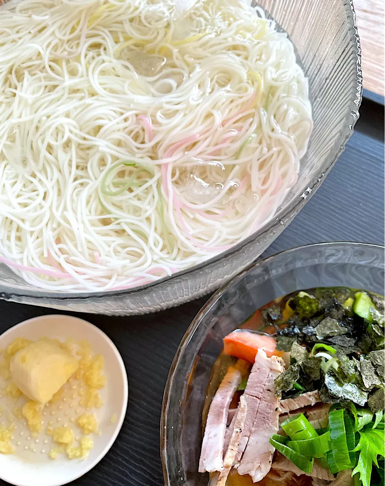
(1) Estimate the real-world distance between the lump of grated ginger @ (33,416) and the sliced pork @ (263,427). [centimetres]
Solution: 12.1 centimetres.
(2) If you measured from the camera, would the chopped green onion @ (341,439) or the lump of grated ginger @ (33,416) be closer?
Solution: The chopped green onion.
(3) Is it the case that the point at (105,67) is closer to the camera than the nori seaweed flake @ (345,391)?
Solution: No.
(4) Are the camera and the sliced pork @ (263,427) separated by more than 20 centimetres?
Solution: Yes.
(5) Please report the distance between the lens and the point at (257,135). [centimetres]
Solution: 30.5 centimetres.
(6) Find the real distance, not the image one, between the point at (88,410) and the nori seaweed flake @ (345,391). [centimetres]
Solution: 13.5 centimetres.
(7) What's the distance to the point at (66,237) from the camera position, in centimetres?
Solution: 29.3 centimetres.
